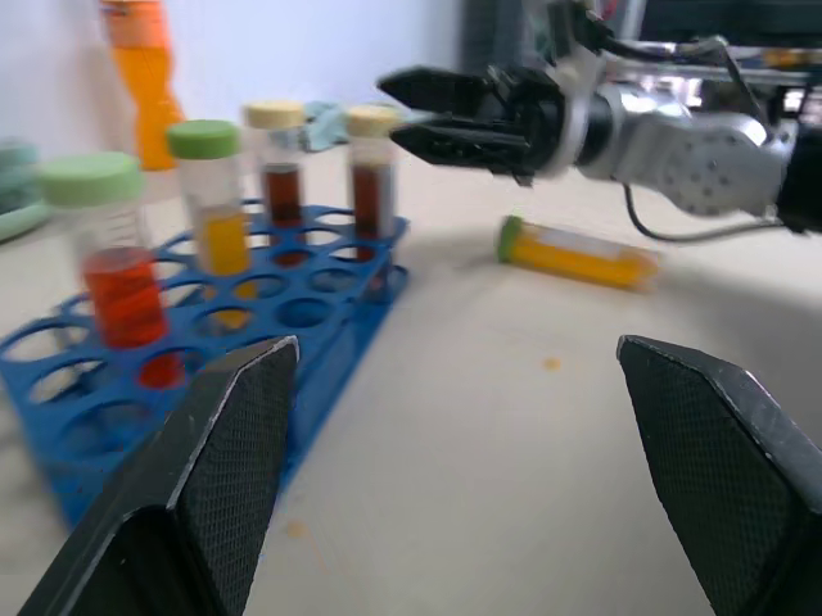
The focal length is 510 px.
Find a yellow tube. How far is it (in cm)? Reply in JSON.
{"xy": [558, 250], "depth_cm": 36.5}
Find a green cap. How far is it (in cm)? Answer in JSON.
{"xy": [198, 140], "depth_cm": 22.9}
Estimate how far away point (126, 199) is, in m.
0.18
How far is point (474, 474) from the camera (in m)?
0.21
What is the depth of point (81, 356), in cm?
20.5
